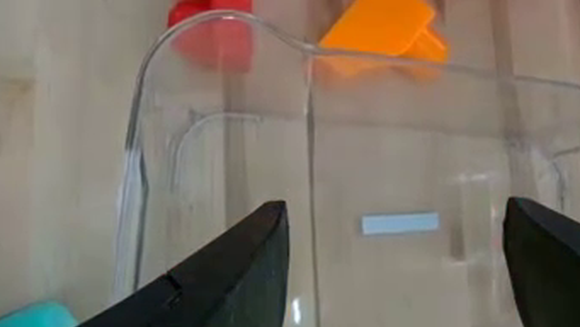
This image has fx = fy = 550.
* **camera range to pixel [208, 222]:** 0.28 m
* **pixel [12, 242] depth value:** 0.27 m
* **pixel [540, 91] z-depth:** 0.33 m
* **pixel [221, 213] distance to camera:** 0.28 m
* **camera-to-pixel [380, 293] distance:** 0.29 m
